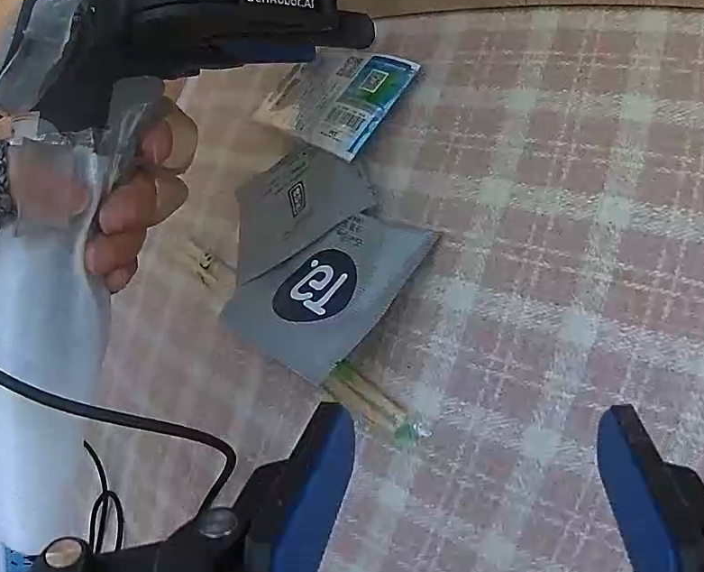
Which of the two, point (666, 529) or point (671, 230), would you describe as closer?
point (666, 529)

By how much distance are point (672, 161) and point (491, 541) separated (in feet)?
0.455

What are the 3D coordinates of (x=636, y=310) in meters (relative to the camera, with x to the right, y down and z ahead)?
(0.085, 0.008, 0.152)

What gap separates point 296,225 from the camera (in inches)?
9.53

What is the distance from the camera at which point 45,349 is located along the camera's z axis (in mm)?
172

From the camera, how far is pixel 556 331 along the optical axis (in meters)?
0.168

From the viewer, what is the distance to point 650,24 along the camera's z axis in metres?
0.168

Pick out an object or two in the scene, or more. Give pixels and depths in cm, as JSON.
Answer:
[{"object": "white printed packet", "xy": [352, 103], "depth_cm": 24.7}]

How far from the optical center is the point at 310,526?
0.090m

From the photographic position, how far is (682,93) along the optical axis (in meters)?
0.154

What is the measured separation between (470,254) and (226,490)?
165mm

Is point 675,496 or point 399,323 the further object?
point 399,323

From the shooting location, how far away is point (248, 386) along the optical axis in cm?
26.1

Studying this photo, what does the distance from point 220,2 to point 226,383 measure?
0.592 feet

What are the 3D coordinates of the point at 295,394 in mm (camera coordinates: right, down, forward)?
(-26, 47, 239)

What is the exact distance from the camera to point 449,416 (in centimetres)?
18.7

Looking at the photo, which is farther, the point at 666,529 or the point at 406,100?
the point at 406,100

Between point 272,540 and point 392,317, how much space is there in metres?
0.141
